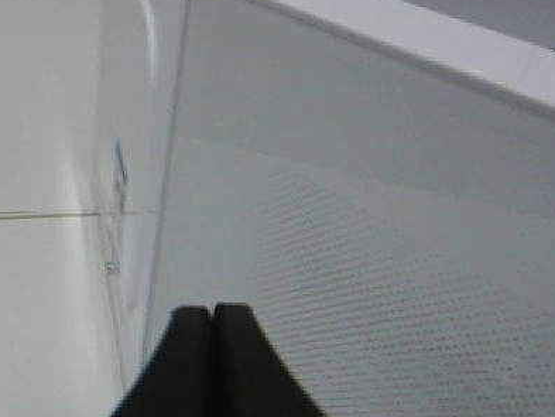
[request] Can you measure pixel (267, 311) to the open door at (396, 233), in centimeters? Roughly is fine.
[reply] 5 centimeters.
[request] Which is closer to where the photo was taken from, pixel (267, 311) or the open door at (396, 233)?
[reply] The open door at (396, 233).
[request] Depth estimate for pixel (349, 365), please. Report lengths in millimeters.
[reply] 193 millimeters.
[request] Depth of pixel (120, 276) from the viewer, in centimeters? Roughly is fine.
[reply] 35 centimeters.
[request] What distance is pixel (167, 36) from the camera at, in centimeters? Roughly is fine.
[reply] 22 centimeters.
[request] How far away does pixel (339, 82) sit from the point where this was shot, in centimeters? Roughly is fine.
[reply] 17 centimeters.
